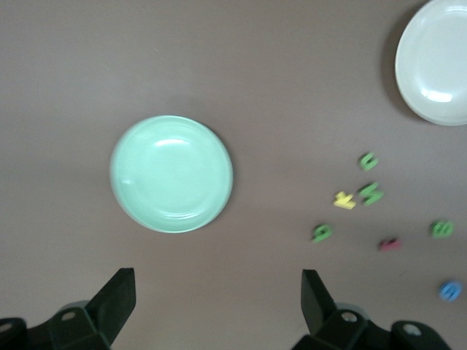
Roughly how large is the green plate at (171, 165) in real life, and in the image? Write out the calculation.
Physical size ≈ 20.5 cm
Edges: (110, 174), (232, 174)
Size in the image = 232 − 110 = 122 px
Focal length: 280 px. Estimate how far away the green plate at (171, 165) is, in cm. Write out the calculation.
Distance = focal length × physical size ÷ size in the image = 280 × 20.5 ÷ 122 = 47.0 cm
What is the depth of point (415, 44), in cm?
44.7
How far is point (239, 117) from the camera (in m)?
0.482
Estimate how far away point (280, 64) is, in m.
0.467
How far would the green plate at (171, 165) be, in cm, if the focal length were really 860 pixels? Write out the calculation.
Distance = focal length × physical size ÷ size in the image = 860 × 20.5 ÷ 122 = 144.5 cm
